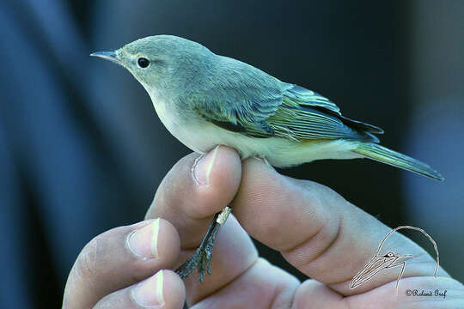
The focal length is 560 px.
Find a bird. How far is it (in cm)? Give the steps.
Position in the image: (245, 114)
Endpoints: (90, 55), (443, 178)
Apparent size = √((443 - 90)² + (178 - 55)²) = 374 px
True size ≈ 11.0 cm
Depth = focal length · true size / apparent size = 560 · 11.0 / 374 = 16.5 cm
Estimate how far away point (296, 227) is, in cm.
15.4
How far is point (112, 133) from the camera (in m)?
0.228
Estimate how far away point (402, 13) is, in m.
0.212
